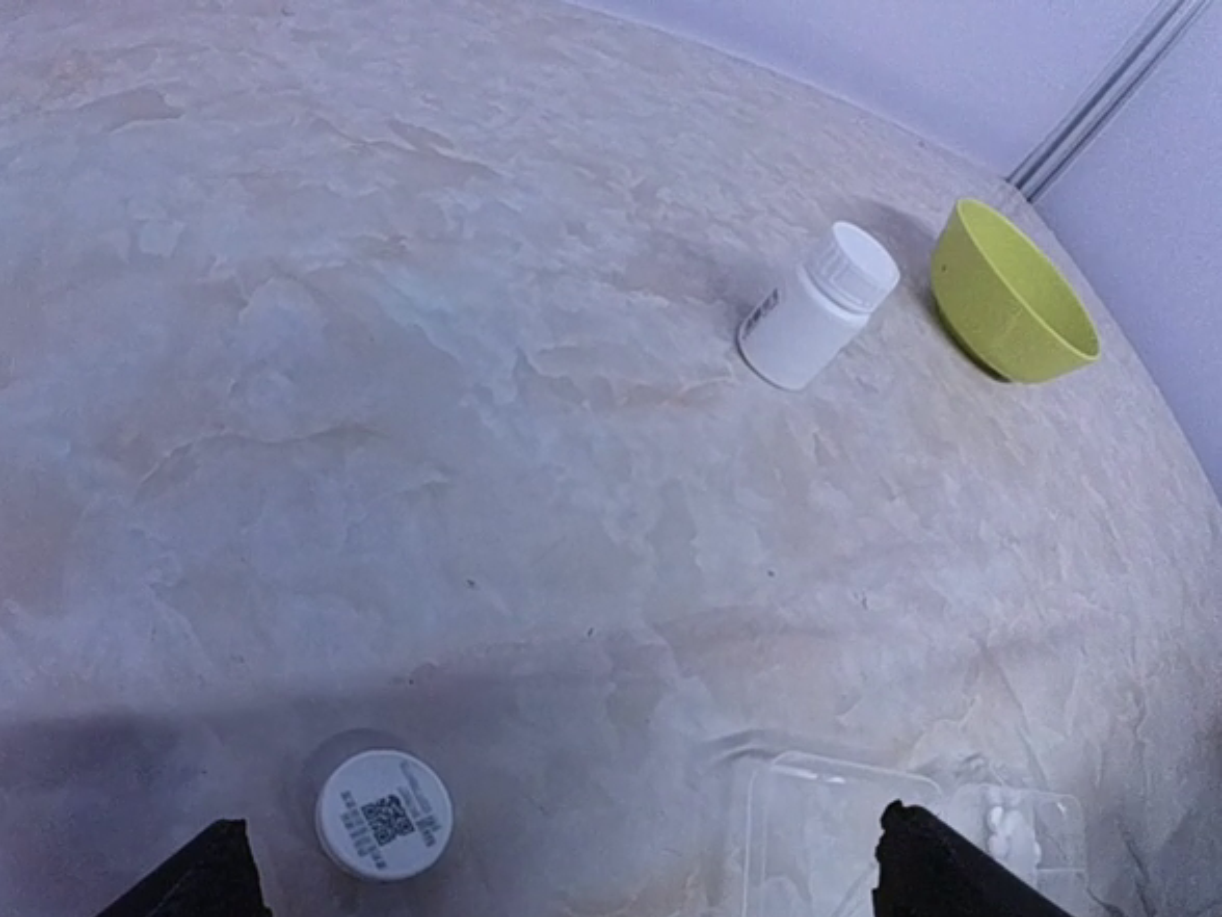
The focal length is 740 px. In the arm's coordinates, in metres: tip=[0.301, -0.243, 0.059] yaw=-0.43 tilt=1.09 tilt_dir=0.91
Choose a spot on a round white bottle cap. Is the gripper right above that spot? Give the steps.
Round white bottle cap: at (383, 805)
Going straight down, the gripper lands at: (467, 884)
Offset right in the picture ≈ -0.019 m
Offset up in the picture ≈ 0.013 m
Picture right, in the arm's axes = (cos(yaw), sin(yaw)) = (cos(-0.43), sin(-0.43)) = (0.909, -0.417)
Picture up, in the arm's axes = (-sin(yaw), cos(yaw)) = (0.417, 0.909)
Move = offset right · picture right + offset up · picture up = -0.019 · (0.909, -0.417) + 0.013 · (0.417, 0.909) = (-0.012, 0.020) m
Target = tip + move = (0.301, -0.243) + (-0.012, 0.020) = (0.289, -0.223) m
Distance to move = √((-0.012)² + 0.020²) = 0.023 m
Lined up (within 0.02 m)? 0.023 ≥ 0.02, so no
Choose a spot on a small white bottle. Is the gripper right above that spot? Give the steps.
Small white bottle: at (821, 306)
Going straight down, the gripper lands at: (467, 884)
Offset right in the picture ≈ 0.098 m
Offset up in the picture ≈ 0.165 m
Picture right, in the arm's axes = (cos(yaw), sin(yaw)) = (cos(-0.43), sin(-0.43)) = (0.909, -0.417)
Picture up, in the arm's axes = (-sin(yaw), cos(yaw)) = (0.417, 0.909)
Move = offset right · picture right + offset up · picture up = 0.098 · (0.909, -0.417) + 0.165 · (0.417, 0.909) = (0.158, 0.109) m
Target = tip + move = (0.301, -0.243) + (0.158, 0.109) = (0.459, -0.134) m
Distance to move = √(0.158² + 0.109²) = 0.192 m
Lined up (within 0.02 m)? 0.192 ≥ 0.02, so no
